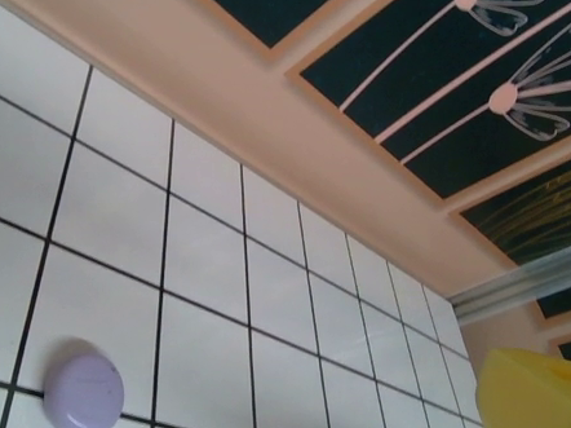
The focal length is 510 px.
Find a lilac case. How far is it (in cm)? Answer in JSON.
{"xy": [83, 395], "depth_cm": 29.3}
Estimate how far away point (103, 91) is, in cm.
47.5
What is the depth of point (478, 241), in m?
0.770
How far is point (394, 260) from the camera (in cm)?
76.4
